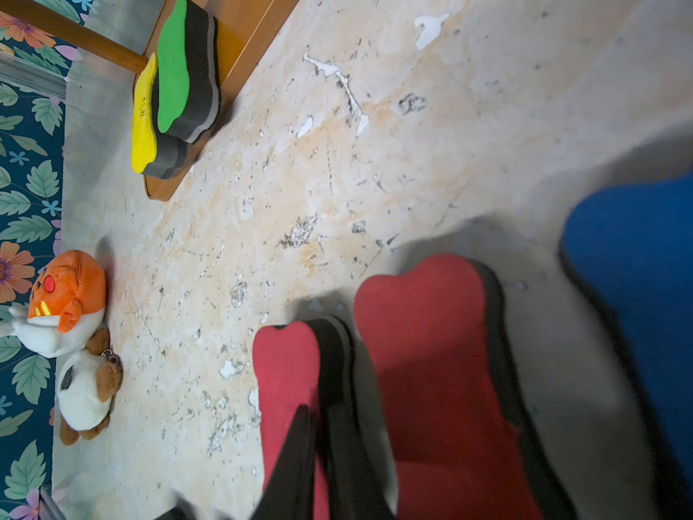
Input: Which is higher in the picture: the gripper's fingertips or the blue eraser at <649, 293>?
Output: The blue eraser at <649, 293>.
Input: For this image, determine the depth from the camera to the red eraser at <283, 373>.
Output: Approx. 10.2 cm.
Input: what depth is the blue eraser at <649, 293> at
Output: Approx. 5.0 cm.
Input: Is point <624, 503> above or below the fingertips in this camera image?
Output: Below.
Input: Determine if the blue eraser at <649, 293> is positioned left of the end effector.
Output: No.
